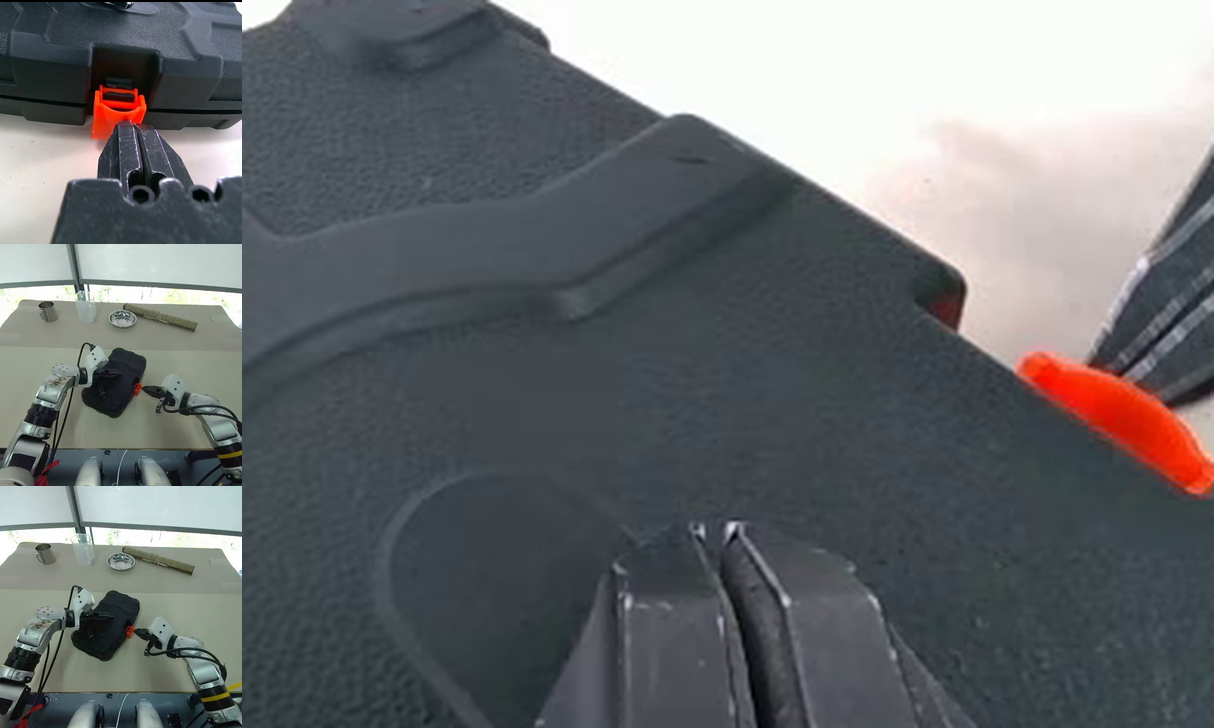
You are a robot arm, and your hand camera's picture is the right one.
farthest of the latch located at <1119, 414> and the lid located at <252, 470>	the latch
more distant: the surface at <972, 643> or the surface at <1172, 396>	the surface at <1172, 396>
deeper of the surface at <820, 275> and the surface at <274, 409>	the surface at <820, 275>
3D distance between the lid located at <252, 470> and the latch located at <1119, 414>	3.9 inches
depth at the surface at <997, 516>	5.1 inches
